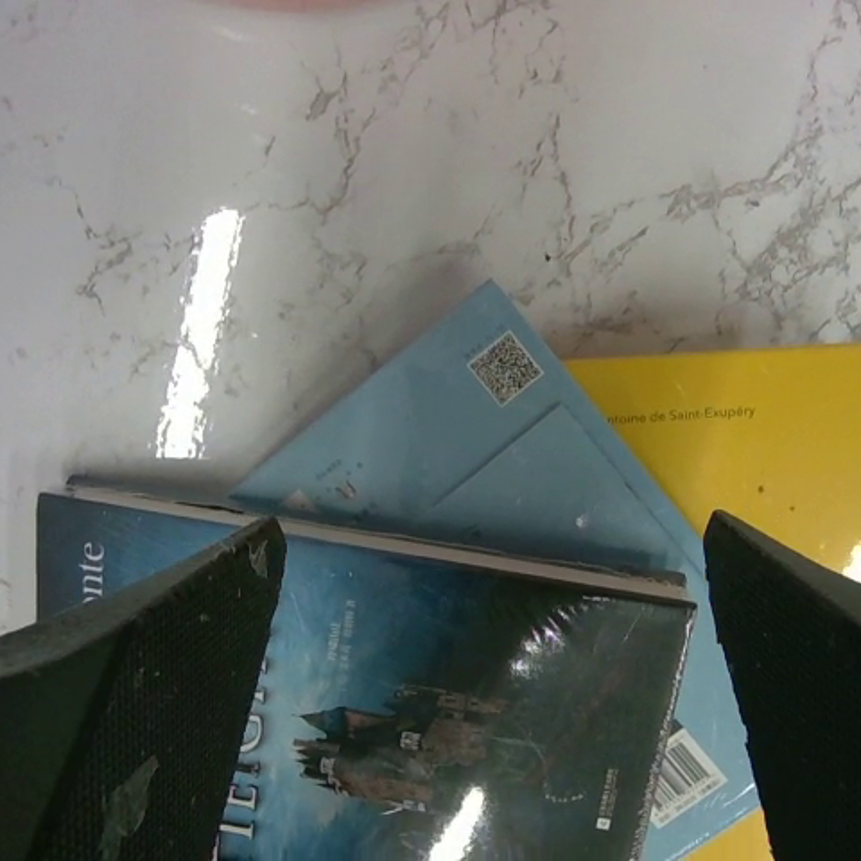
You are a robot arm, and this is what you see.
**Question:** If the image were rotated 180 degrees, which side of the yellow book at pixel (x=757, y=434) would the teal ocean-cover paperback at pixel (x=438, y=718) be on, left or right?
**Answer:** right

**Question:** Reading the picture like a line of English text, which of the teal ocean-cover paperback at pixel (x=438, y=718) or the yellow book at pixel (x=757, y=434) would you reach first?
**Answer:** the teal ocean-cover paperback

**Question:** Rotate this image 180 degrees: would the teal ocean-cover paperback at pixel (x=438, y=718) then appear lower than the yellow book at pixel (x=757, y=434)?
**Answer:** no

